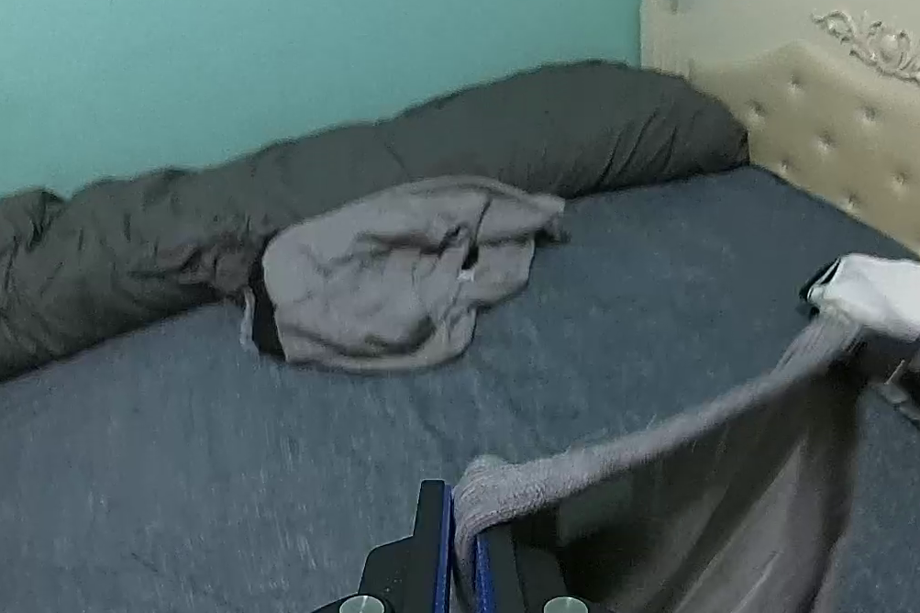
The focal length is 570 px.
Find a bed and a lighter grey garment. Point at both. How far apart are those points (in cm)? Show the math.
Bed: pixel (179, 502), depth: about 58.5 cm
Lighter grey garment: pixel (398, 291), depth: about 78.3 cm
Gap in the image plane: about 35.3 cm
Depth gap = 78.3 - 58.5 = 19.8 cm
Total distance = sqrt(gap in the image plane^2 + depth gap^2) = sqrt(35.3^2 + 19.8^2) = 40.5 cm
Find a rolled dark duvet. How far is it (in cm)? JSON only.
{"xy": [315, 217], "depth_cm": 89.9}
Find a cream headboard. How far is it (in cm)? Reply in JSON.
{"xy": [912, 126], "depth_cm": 71.2}
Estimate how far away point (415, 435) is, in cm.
66.0
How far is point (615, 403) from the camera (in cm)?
67.7
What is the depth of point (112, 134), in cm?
97.5
